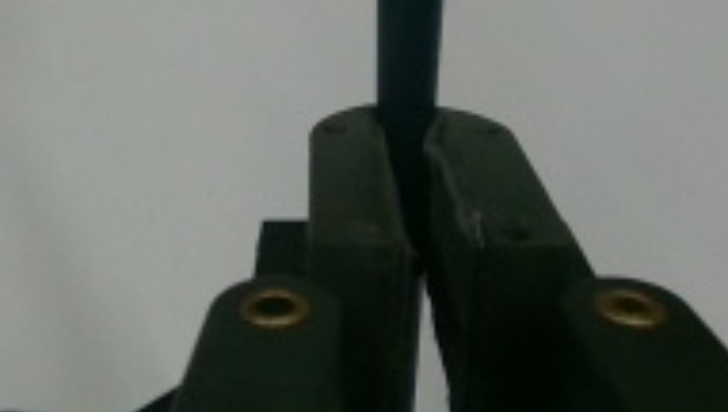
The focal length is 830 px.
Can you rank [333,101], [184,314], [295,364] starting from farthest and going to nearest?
[333,101], [184,314], [295,364]

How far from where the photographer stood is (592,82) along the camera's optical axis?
0.774 feet

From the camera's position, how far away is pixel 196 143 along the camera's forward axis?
218mm

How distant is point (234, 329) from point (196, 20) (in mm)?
188

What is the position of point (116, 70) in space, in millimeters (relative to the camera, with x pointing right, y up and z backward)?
(-70, 38, -228)

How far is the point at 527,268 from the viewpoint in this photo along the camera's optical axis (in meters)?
0.073

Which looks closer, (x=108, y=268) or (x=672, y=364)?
(x=672, y=364)

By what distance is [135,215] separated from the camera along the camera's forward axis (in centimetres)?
20.6

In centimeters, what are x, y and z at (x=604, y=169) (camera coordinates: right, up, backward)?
(6.3, 1.0, -22.1)

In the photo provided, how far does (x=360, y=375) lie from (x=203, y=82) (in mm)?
166

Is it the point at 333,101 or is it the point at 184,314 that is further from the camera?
the point at 333,101

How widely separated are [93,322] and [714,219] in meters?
0.155

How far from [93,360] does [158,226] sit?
36mm

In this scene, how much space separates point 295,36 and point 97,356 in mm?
105

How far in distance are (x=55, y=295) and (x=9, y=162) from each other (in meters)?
0.042

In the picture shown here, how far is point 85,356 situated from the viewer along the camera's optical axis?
18.7 cm

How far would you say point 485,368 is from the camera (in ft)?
0.253

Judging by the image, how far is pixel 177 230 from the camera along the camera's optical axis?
0.204 metres

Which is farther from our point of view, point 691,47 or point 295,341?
point 691,47

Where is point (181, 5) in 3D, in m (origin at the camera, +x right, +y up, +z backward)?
(-0.055, 0.060, -0.242)

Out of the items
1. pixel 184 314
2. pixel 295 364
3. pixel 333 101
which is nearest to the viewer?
pixel 295 364

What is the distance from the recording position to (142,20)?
0.239 metres

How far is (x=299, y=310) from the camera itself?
0.228 ft
